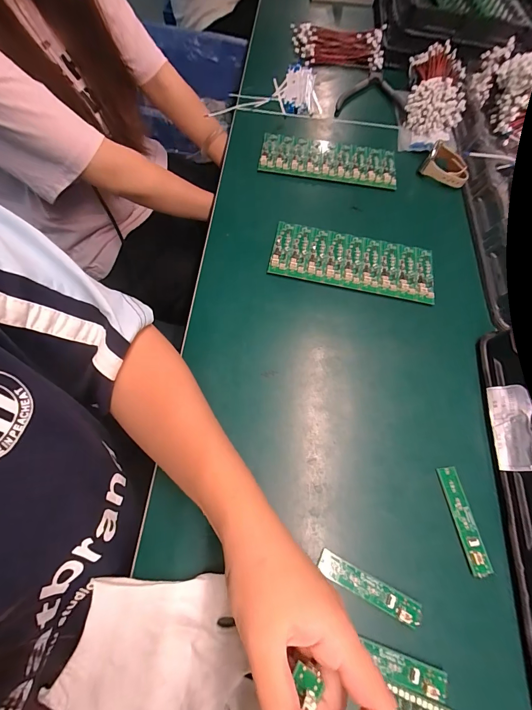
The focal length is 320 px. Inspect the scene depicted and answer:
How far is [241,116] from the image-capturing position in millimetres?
507

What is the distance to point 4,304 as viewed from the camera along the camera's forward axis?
7.25 inches

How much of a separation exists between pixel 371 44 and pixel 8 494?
847 mm

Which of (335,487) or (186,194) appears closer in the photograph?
(335,487)

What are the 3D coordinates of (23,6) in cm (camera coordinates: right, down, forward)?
(-29.1, -41.8, 38.4)

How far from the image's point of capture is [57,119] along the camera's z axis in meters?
0.369

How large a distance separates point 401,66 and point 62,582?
0.880 m

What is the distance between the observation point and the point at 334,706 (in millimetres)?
172

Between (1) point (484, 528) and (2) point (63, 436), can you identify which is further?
(1) point (484, 528)

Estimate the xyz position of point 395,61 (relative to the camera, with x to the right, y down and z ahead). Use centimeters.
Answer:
(24.1, -54.5, 59.6)

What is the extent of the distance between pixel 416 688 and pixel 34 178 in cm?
64.9

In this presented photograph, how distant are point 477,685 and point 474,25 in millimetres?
872

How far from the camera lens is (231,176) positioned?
0.451 m

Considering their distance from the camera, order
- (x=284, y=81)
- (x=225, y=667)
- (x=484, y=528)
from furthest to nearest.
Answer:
(x=284, y=81) → (x=484, y=528) → (x=225, y=667)

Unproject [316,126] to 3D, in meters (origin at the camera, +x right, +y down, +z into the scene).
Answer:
(0.081, -0.365, 0.514)

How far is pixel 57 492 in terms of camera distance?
0.196 m

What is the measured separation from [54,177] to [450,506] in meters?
0.581

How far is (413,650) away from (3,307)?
0.364 meters

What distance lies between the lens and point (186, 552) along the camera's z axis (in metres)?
0.256

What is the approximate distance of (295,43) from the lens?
0.600 meters

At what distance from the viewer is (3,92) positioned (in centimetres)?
34.5

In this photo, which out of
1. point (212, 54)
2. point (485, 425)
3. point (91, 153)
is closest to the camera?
point (485, 425)

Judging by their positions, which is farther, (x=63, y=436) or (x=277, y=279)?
(x=277, y=279)
